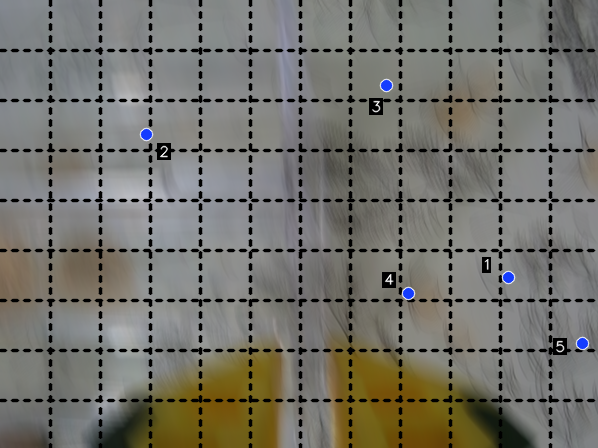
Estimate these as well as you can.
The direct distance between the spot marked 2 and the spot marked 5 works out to 0.162 meters.
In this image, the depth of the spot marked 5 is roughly 0.118 meters.
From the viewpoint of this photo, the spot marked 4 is 0.122 meters away.
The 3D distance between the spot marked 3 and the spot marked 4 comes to 0.069 meters.
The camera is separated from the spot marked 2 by 0.127 meters.
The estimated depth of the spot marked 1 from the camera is 0.118 meters.
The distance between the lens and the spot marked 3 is 0.117 meters.
